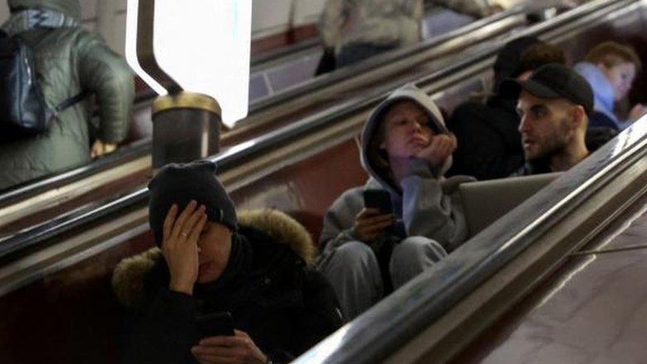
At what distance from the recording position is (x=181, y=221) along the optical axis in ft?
11.4

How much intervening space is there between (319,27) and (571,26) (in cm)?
145

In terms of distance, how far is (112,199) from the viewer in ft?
14.2

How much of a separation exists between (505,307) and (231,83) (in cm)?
254

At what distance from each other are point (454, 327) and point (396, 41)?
5808 millimetres

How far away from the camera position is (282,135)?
532cm

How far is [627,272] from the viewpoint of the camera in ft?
8.16

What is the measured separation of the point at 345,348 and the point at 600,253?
735mm

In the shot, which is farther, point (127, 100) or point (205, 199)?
point (127, 100)

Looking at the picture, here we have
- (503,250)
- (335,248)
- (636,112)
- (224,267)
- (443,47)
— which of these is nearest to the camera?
(503,250)

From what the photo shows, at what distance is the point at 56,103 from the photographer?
18.4ft

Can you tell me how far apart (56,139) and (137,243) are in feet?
5.20

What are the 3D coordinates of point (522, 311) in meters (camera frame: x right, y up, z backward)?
(0.32, -0.21, -2.35)

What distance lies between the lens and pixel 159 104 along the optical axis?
4689 millimetres

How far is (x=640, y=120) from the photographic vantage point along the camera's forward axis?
351 cm

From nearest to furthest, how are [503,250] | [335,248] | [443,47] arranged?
[503,250] → [335,248] → [443,47]

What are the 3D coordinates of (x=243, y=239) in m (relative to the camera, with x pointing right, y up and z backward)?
(-0.20, -0.14, -3.59)

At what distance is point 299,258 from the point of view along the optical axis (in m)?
3.60

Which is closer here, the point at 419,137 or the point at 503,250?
the point at 503,250

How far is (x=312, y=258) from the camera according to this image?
3814 mm

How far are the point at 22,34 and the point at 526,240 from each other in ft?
11.6

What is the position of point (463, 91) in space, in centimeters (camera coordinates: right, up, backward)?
(66, 43, -688)

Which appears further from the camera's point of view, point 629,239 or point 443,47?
point 443,47
